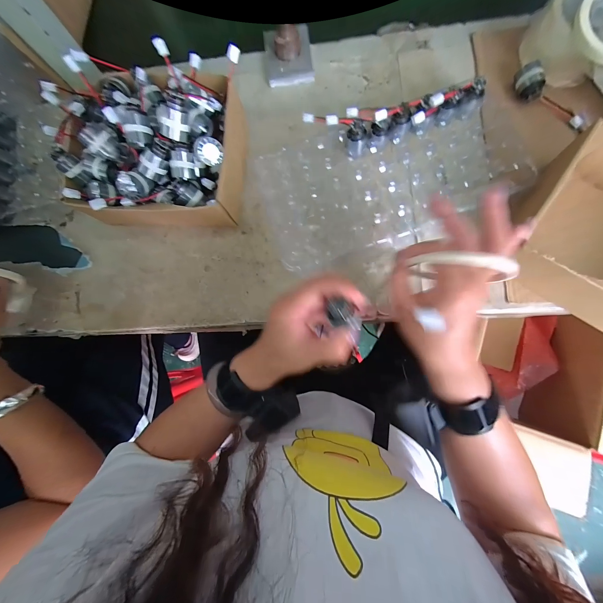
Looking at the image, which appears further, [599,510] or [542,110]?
[599,510]

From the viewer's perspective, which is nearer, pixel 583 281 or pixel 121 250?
pixel 583 281

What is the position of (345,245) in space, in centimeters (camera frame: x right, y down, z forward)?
(6.1, -7.7, 34.8)

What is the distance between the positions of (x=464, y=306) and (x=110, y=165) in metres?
0.42

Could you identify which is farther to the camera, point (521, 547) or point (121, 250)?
point (121, 250)

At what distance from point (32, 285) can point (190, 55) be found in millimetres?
393

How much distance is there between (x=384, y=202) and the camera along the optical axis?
13.95 inches

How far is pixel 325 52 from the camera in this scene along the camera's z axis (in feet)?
1.31

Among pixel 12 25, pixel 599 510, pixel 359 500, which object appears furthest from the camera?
pixel 599 510

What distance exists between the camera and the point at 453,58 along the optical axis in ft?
1.25

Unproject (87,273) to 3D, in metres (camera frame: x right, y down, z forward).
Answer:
(-0.318, -0.042, 0.377)

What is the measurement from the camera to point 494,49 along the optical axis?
1.225ft

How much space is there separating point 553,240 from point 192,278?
1.611ft

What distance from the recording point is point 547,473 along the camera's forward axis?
26.93 inches

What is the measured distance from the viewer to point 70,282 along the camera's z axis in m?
0.38

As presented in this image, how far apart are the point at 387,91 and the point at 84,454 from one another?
27.13 inches

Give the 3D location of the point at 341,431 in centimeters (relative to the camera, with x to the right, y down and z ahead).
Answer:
(5.5, 17.8, 34.6)

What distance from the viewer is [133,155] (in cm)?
31.7

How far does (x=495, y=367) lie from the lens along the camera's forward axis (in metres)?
0.87

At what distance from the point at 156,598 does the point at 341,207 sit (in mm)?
388

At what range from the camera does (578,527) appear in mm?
850

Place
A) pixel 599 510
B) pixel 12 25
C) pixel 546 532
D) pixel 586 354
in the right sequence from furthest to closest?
pixel 599 510 → pixel 586 354 → pixel 12 25 → pixel 546 532

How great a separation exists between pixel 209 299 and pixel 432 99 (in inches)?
15.37
